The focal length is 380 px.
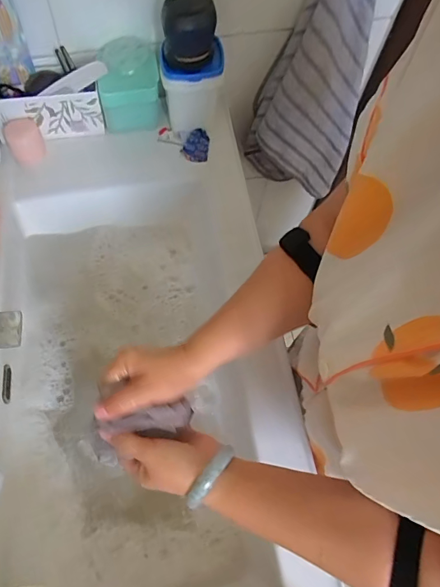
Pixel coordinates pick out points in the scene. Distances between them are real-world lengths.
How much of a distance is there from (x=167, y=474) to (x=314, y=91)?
2.308ft

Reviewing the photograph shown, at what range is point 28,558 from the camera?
379 mm

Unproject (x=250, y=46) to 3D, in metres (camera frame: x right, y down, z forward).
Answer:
(0.041, -0.407, 0.755)

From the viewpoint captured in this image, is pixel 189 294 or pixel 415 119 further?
pixel 189 294

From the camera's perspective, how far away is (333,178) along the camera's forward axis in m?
0.90

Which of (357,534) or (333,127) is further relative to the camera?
(333,127)

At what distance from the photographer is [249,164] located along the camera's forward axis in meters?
0.93

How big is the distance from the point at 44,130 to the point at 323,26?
0.46m

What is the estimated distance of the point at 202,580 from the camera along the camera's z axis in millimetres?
396

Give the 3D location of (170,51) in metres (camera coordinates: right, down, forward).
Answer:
(-0.082, -0.345, 0.634)

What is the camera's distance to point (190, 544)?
415 mm

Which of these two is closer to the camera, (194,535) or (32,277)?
(194,535)

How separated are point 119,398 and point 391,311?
0.798ft

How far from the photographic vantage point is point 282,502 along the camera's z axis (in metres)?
0.30

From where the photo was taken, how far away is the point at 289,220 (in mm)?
1142

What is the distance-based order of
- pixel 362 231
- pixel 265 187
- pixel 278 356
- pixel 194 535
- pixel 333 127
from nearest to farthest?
pixel 362 231 → pixel 194 535 → pixel 278 356 → pixel 333 127 → pixel 265 187

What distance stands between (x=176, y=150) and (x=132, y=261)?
207 mm

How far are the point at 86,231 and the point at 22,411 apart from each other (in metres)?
0.33

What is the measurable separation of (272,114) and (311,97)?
6.8 cm

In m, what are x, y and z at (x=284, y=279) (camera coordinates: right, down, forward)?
(0.058, -0.008, 0.384)

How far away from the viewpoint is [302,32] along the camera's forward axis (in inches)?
28.19

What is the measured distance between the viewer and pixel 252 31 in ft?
2.41

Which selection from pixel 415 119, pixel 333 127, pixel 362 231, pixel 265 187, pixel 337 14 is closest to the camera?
pixel 415 119
